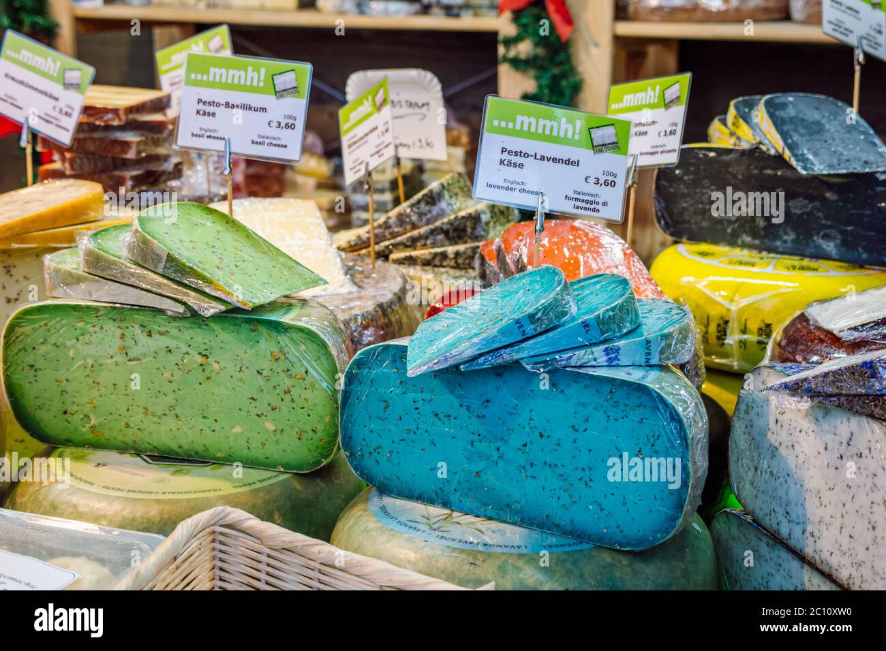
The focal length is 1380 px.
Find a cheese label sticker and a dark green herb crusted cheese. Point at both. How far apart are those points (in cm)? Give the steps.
Cheese label sticker: at (464, 529), depth ~ 89.0 cm
Dark green herb crusted cheese: at (517, 551), depth ~ 86.7 cm
Difference across the image ~ 3.5 cm
Depth difference = 89.0 - 86.7 = 2.3 cm
Total distance = sqrt(difference across the image**2 + depth difference**2) = sqrt(3.5**2 + 2.3**2) = 4.2 cm
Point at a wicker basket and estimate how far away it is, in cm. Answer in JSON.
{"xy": [263, 560], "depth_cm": 85.0}
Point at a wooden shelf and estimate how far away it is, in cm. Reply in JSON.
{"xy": [282, 18], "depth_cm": 171.7}
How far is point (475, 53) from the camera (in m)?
1.934
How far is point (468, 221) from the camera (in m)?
1.276
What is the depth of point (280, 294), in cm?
94.4
